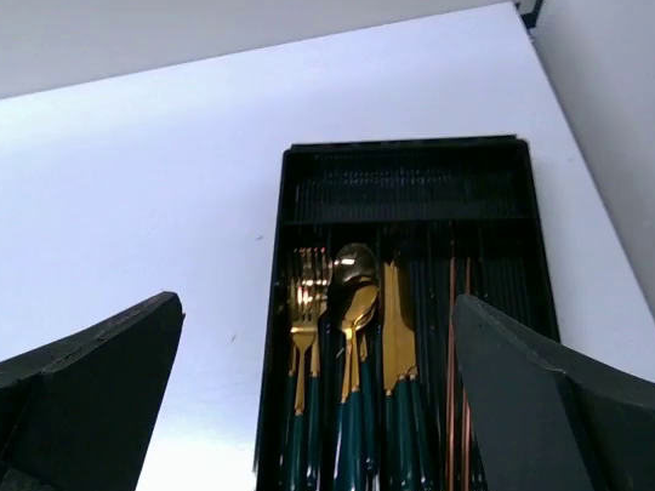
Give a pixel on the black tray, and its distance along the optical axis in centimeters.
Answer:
(408, 181), 44.1 centimeters

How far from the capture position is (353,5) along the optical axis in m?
0.529

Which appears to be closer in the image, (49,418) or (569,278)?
(49,418)

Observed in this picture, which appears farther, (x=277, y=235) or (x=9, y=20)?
(x=9, y=20)

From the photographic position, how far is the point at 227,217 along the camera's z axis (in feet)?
1.558

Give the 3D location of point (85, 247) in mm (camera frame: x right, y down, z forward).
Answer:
(-244, 2, 481)

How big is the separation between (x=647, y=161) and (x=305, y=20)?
378 millimetres

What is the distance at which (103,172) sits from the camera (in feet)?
1.703

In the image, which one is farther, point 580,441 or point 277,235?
point 277,235

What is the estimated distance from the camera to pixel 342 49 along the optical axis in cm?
55.2

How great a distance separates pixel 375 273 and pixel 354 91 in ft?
0.738

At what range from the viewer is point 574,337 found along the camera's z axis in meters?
0.384

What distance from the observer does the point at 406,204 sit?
17.00 inches

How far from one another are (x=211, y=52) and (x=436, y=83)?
267 millimetres

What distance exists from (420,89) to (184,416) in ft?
1.309

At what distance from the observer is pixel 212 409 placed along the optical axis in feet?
1.305

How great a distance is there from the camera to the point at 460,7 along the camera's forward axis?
550 mm

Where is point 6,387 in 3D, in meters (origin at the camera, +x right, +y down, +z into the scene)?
(-0.051, 0.023, 0.076)
